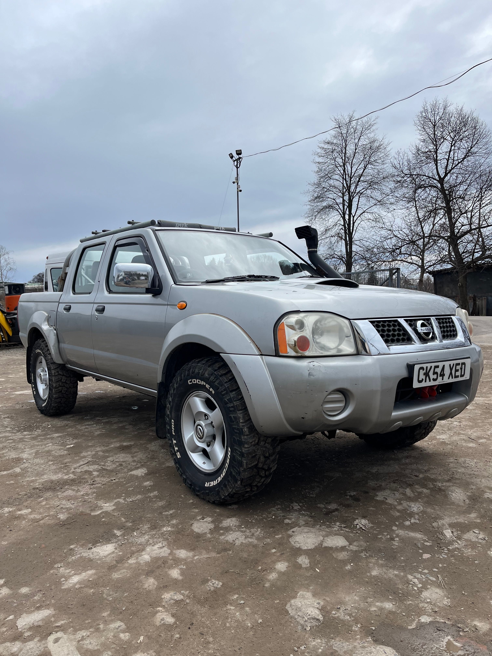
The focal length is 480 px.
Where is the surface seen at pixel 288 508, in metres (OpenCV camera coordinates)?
(0.25, 1.06, 2.86)

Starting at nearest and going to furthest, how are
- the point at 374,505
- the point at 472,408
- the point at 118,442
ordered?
the point at 374,505 < the point at 118,442 < the point at 472,408

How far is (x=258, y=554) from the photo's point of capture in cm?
236

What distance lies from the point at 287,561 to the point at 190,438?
102 cm

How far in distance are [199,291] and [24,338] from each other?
3.56 m

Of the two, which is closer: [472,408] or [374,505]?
[374,505]

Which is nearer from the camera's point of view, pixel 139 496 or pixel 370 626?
pixel 370 626

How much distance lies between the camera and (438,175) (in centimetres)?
2847

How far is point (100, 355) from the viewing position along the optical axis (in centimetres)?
417

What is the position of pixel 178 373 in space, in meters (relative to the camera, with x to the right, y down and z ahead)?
(-0.43, 0.29, 3.08)

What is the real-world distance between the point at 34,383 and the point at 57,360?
2.85ft

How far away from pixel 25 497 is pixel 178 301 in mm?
1599

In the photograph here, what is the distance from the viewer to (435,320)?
2.93 metres

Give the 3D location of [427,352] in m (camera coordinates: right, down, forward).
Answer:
(1.03, 0.14, 2.73)

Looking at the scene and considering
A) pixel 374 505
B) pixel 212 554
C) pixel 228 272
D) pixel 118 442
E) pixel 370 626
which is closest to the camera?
pixel 370 626

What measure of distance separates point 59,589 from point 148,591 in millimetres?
398

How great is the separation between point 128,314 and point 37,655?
94.5 inches

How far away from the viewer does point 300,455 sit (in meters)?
3.85

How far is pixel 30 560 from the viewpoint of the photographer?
2367mm

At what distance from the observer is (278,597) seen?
2027 millimetres

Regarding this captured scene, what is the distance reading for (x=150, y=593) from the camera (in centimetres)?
206

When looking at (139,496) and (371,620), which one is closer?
(371,620)

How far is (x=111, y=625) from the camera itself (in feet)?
6.12
